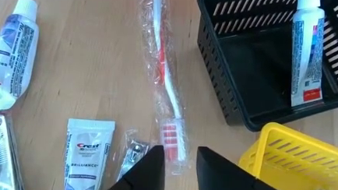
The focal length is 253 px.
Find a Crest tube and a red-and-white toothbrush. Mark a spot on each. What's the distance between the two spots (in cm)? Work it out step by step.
Crest tube: pixel (88, 159), depth ~ 18.6 cm
Red-and-white toothbrush: pixel (166, 81), depth ~ 22.3 cm
Offset across the image ~ 8.5 cm
Depth offset = 22.3 - 18.6 = 3.7 cm
Straight-line distance = sqrt(offset across the image**2 + depth offset**2) = sqrt(8.5**2 + 3.7**2) = 9.3 cm
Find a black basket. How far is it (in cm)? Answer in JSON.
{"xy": [246, 62], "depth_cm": 24.4}
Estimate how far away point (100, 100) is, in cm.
21.1
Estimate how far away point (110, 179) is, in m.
0.193
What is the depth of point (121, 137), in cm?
20.5
